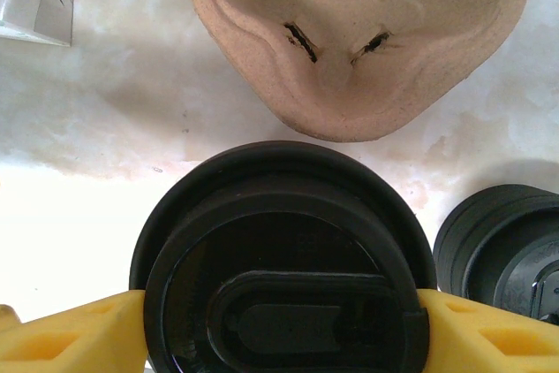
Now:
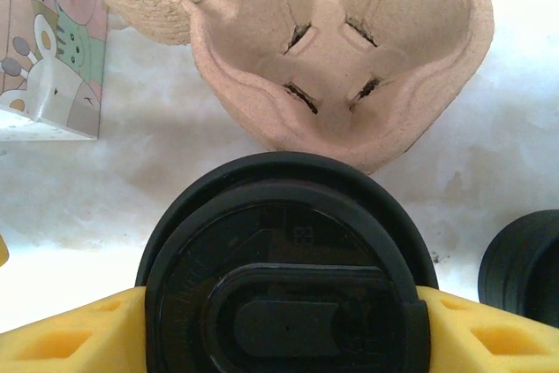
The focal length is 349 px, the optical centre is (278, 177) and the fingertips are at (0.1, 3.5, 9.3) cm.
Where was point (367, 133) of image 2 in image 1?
[366, 101]
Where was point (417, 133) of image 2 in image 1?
[415, 114]
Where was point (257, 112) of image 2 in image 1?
[254, 66]
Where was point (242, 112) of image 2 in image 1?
[237, 63]
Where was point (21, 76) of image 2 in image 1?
out of view
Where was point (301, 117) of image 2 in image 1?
[300, 75]
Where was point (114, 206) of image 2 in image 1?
[89, 123]
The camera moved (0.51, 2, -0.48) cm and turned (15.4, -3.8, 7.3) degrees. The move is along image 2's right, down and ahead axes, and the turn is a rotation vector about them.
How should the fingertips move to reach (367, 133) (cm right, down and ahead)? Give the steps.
Same point in image 1: (366, 101)
Lens distortion: small
Without the rotation = (366, 101) rotated by (-15.4, 3.8, -7.3) degrees = (384, 183)
Disparity in y = 183 - 133 = 50 px
Pixels from centre = 183 - 177 = 6 px
Depth = (focal length · move down - pixels from centre · move ahead) / disparity = (349 · 2 - 6 · (-0.48)) / 50 = (698 - (-2.88)) / 50 = 700.88 / 50 = 14.0 cm
Right of the camera = (x - centre x) · depth / focal length = (367 - 278) · 14.0 / 349 = 3.6 cm
Down from the camera = (y - centre y) · depth / focal length = (133 - 177) · 14.0 / 349 = -1.8 cm
Offset = (right, down, depth) - fingertips = (3.6, -1.8, 14.0) - (0.1, 3.5, 9.3) = (3.5, -5.3, 4.7) cm
Between the fingers? no
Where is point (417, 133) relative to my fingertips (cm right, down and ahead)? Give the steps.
Same point in image 1: (415, 114)
Lens distortion: small
Without the rotation = (415, 114) rotated by (-15.4, 3.8, -7.3) degrees = (436, 189)
Disparity in y = 189 - 133 = 56 px
Pixels from centre = 189 - 177 = 12 px
Depth = (focal length · move down - pixels from centre · move ahead) / disparity = (349 · 2 - 12 · (-0.48)) / 56 = (698 - (-5.76)) / 56 = 703.76 / 56 = 12.6 cm
Right of the camera = (x - centre x) · depth / focal length = (417 - 278) · 12.6 / 349 = 5.0 cm
Down from the camera = (y - centre y) · depth / focal length = (133 - 177) · 12.6 / 349 = -1.6 cm
Offset = (right, down, depth) - fingertips = (5.0, -1.6, 12.6) - (0.1, 3.5, 9.3) = (4.9, -5.1, 3.3) cm
Between the fingers? no
